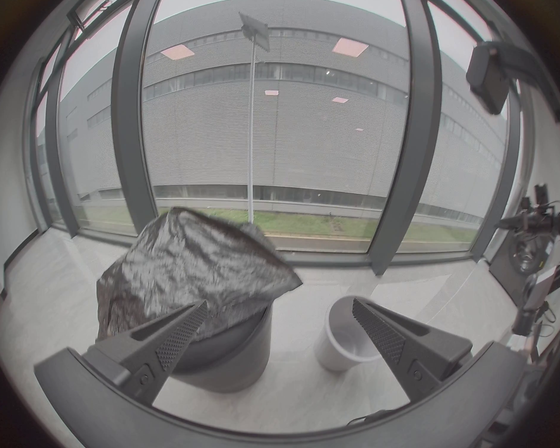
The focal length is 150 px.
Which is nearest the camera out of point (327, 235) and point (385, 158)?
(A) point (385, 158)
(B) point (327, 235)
A
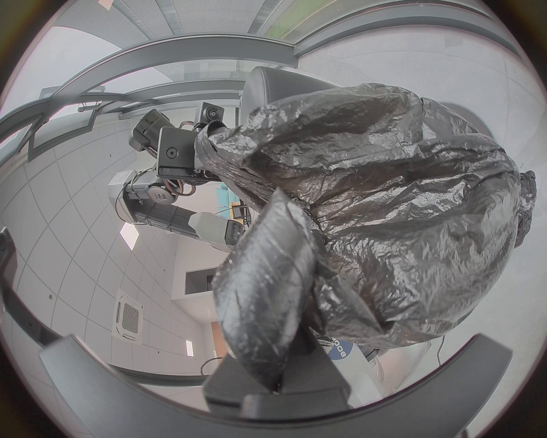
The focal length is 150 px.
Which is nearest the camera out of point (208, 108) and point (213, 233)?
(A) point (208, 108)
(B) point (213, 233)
A
